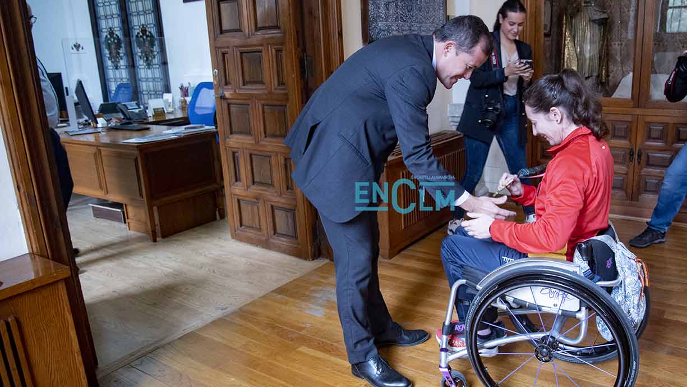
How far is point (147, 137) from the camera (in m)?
3.699
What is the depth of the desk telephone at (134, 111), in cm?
489.5
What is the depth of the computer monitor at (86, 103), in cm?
446.5
